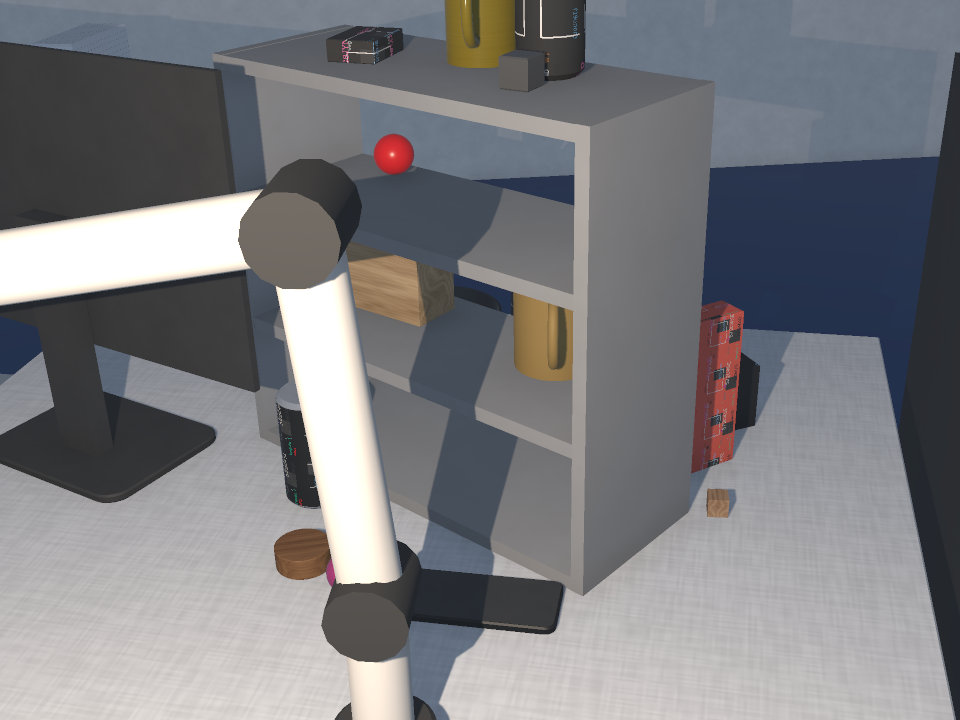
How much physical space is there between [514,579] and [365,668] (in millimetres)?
275

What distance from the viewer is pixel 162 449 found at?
1310 mm

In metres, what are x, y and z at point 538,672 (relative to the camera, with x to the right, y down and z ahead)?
(0.049, 0.260, 0.984)

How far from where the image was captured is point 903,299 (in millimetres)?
3408

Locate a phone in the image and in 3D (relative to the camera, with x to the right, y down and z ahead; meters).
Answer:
(488, 601), at (0.008, 0.216, 1.057)

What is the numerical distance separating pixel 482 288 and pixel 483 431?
7.425 ft

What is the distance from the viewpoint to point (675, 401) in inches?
43.45

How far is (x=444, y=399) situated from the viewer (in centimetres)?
110.7

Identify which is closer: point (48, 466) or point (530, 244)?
point (530, 244)

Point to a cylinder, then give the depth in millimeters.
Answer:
(302, 554), 1106 millimeters

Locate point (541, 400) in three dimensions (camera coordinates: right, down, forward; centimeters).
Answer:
(5.7, 3.7, 108.7)

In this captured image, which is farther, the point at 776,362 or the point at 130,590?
the point at 776,362

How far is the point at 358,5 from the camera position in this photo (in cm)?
420.1

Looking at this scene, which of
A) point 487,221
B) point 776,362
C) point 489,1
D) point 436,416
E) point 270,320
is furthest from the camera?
point 776,362

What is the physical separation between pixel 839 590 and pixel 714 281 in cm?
256.2

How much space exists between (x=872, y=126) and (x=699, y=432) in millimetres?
3697

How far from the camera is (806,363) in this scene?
58.26 inches

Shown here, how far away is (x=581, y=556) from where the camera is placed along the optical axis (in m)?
1.055

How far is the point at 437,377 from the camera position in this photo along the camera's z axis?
1134 millimetres
